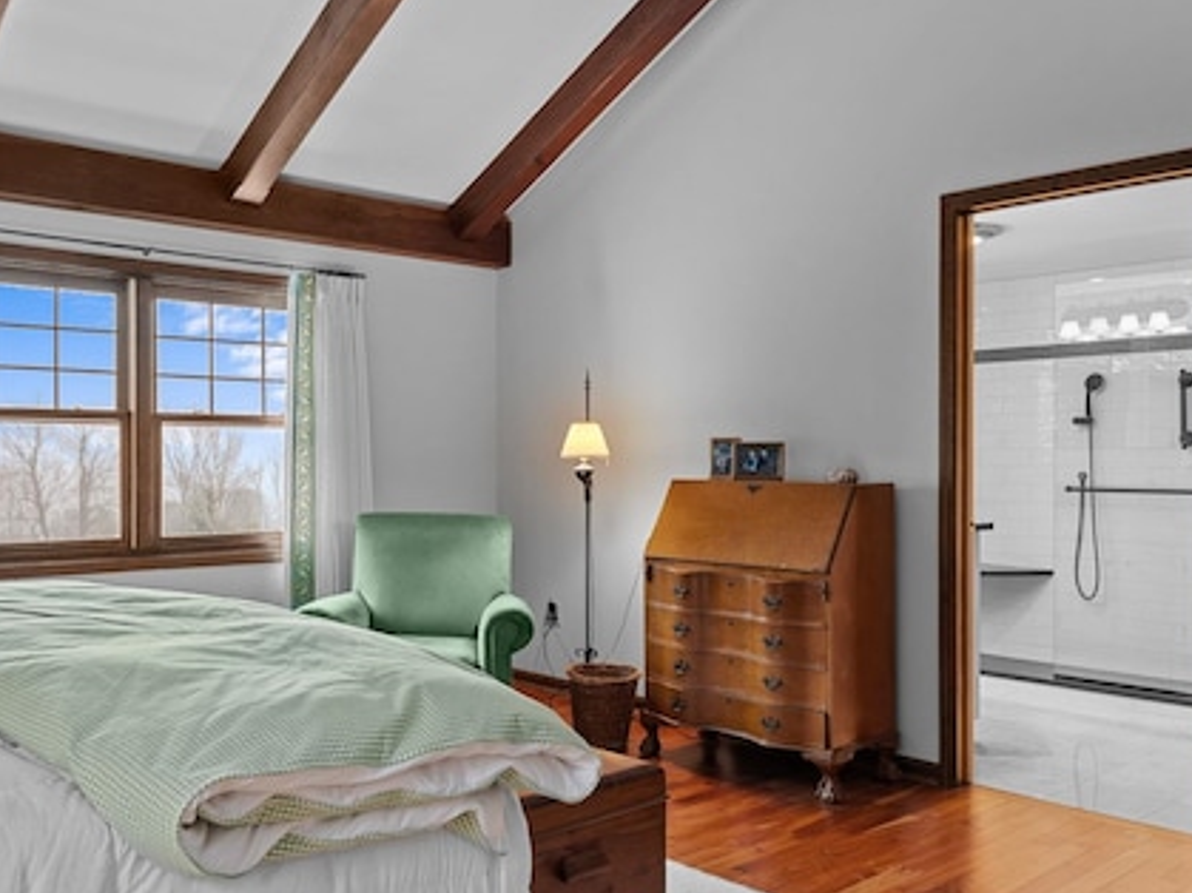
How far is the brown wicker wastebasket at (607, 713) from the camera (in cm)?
469.1
